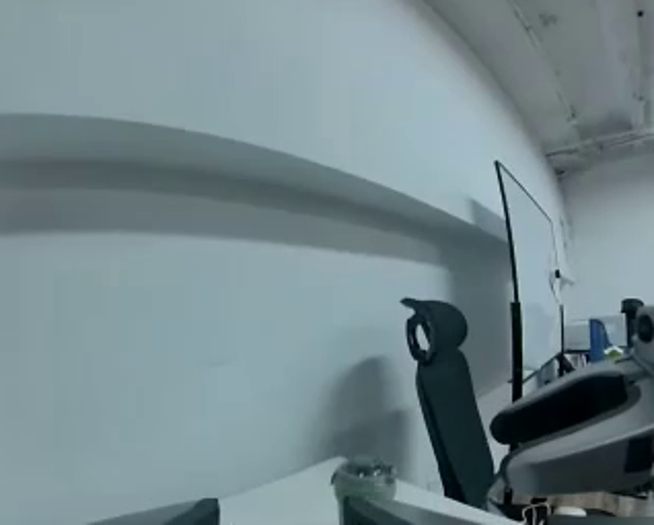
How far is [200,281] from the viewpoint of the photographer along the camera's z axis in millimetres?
644

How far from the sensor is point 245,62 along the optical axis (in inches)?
26.89

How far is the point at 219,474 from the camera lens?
54.1 cm

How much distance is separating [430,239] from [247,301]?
3.021ft

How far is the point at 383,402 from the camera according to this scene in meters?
0.95

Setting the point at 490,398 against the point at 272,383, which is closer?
the point at 272,383

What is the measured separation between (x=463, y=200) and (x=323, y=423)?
41.53 inches

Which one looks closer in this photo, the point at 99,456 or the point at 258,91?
the point at 99,456

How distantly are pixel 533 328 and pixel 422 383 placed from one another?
3.095 ft

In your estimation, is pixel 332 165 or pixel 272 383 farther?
pixel 332 165

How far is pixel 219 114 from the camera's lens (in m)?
0.59

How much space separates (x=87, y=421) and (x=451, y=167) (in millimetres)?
1464

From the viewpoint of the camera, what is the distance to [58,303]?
0.44 metres

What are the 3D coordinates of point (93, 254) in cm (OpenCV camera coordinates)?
(-44.1, -3.8, 50.9)

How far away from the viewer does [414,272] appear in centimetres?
120.9

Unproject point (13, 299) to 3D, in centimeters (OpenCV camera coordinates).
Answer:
(-54.4, 2.8, 38.9)

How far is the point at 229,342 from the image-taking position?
64.9cm

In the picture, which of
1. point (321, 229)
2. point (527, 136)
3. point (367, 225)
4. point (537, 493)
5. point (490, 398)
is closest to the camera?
point (537, 493)

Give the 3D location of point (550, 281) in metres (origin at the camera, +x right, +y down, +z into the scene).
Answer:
(1.289, 0.045, 1.660)

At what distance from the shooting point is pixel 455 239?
1.53 meters

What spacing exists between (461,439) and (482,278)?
4.038 ft

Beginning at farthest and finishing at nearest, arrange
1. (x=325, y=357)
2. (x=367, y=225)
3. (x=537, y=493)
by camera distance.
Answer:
(x=367, y=225) > (x=325, y=357) > (x=537, y=493)

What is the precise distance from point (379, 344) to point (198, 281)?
61.3cm
